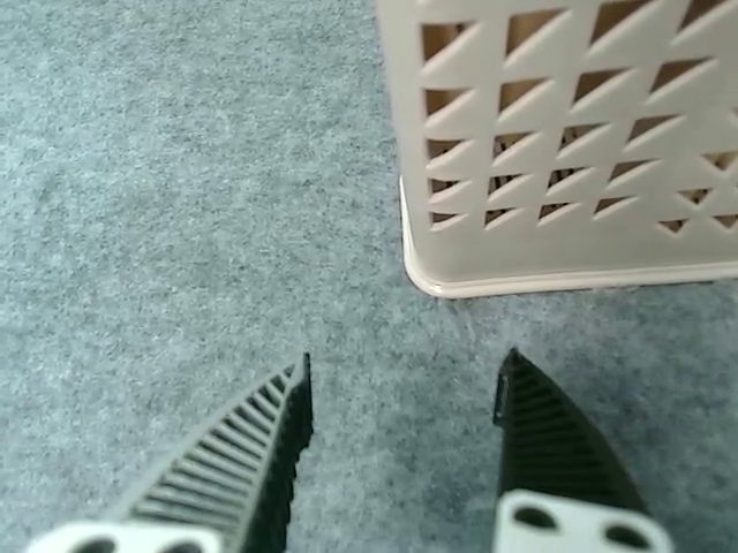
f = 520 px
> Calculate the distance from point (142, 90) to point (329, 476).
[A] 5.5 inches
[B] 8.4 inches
[B] 8.4 inches
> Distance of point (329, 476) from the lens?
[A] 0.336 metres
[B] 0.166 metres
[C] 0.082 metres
[B] 0.166 metres
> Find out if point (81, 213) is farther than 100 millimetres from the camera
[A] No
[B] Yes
[B] Yes
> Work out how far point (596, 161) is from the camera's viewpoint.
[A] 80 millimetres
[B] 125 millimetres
[B] 125 millimetres
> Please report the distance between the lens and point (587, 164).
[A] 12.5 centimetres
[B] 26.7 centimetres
[A] 12.5 centimetres
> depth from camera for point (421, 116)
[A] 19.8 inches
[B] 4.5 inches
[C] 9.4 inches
[B] 4.5 inches
